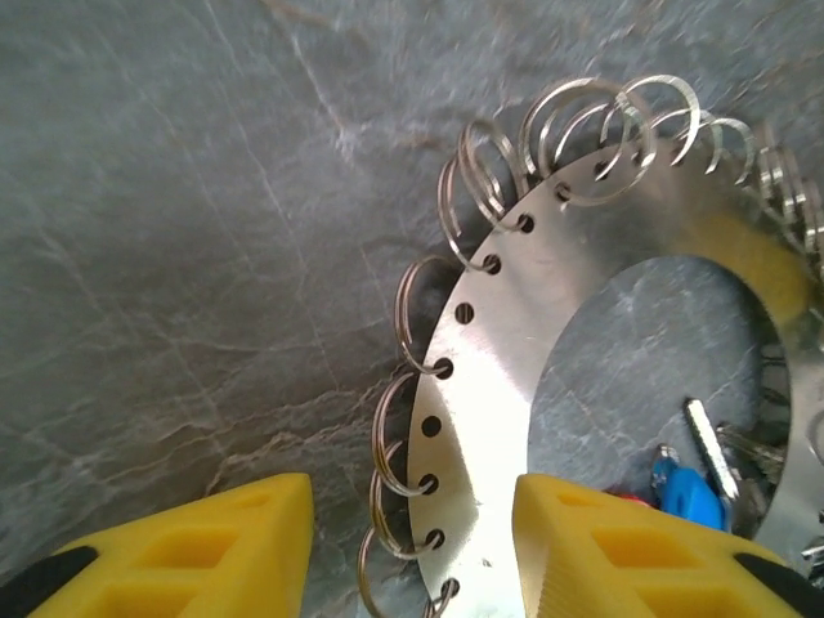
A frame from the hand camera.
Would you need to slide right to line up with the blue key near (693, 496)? Yes
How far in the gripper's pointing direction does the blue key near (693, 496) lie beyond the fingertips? 2.8 cm
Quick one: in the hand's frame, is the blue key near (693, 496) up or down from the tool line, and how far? 2.8 cm down
